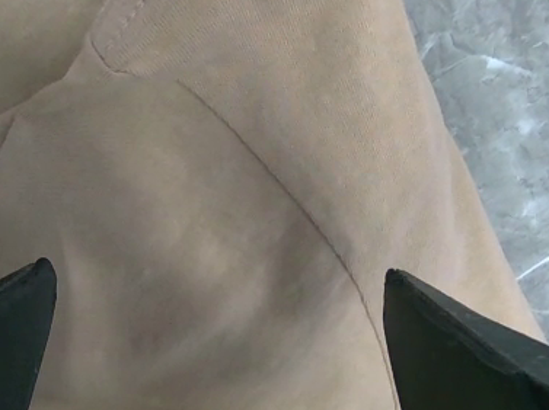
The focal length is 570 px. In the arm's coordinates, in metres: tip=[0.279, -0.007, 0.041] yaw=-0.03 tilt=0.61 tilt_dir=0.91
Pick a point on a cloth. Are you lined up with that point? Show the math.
Cloth: pixel (140, 73)
Where the gripper would land if it went straight down: (182, 232)
Error right in the image ~ -0.010 m
Error up in the image ~ 0.050 m
Image right, in the arm's axes = (cos(yaw), sin(yaw)) = (cos(-0.03), sin(-0.03)) = (1.000, -0.030)
Image up, in the arm's axes = (-sin(yaw), cos(yaw)) = (0.030, 1.000)
Move = error right * image right + error up * image up = -0.010 * (1.000, -0.030) + 0.050 * (0.030, 1.000) = (-0.009, 0.050) m
New position = tip + move = (0.279, -0.007) + (-0.009, 0.050) = (0.270, 0.043) m
Distance to move = sqrt((-0.009)**2 + 0.050**2) = 0.051 m
Lined up (within 0.02 m)? 0.051 >= 0.02, so no
